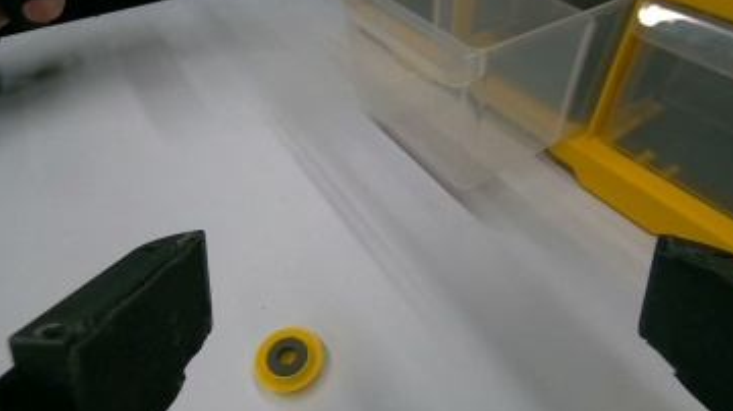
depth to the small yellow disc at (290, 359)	19.6 cm
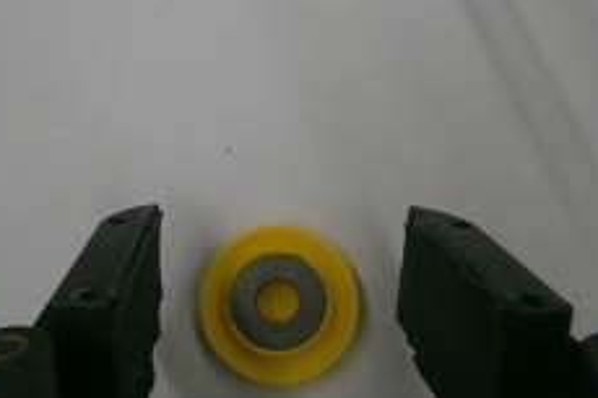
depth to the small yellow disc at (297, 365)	10.6 cm
